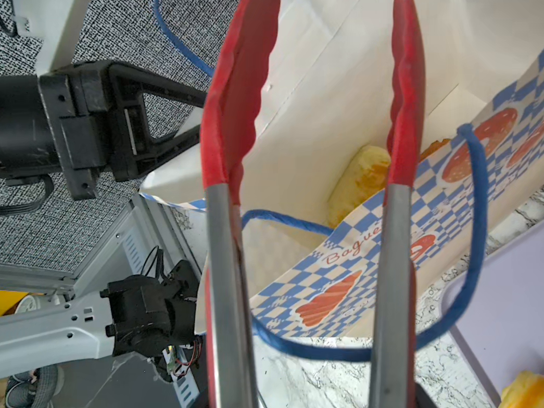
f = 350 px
[request] Tell me which of point (295, 130) and point (22, 52) is more distant from the lens.
a: point (22, 52) b: point (295, 130)
[reply] a
[request] Along the viewing direction, how far away is point (240, 321)?
a: 8 cm b: 18 cm
[reply] a
[request] Range to point (56, 42)?
a: 8 cm b: 5 cm c: 21 cm d: 13 cm
[reply] c
[request] Please tell me the depth of point (530, 177) as seen from the camera.
a: 28 cm b: 14 cm c: 20 cm
[reply] a
[request] Hey, which is nearer the camera, point (297, 289) or point (97, 46)?
a: point (297, 289) b: point (97, 46)
[reply] a
